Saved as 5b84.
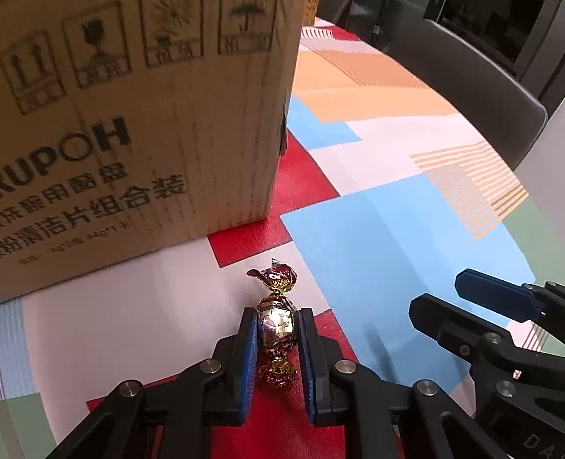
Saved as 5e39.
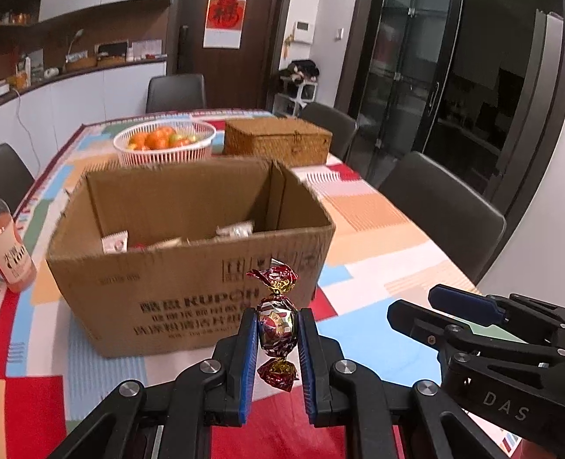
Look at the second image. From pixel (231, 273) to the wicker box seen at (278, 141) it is 47.1 cm.
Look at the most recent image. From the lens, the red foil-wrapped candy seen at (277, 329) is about 11.1 cm away.
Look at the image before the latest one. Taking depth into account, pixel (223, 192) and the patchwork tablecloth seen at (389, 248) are 11.6 cm apart.
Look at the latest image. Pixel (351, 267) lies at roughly 41.0 cm from the camera.
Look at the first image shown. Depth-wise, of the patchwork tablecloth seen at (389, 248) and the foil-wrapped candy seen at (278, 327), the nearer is the foil-wrapped candy.
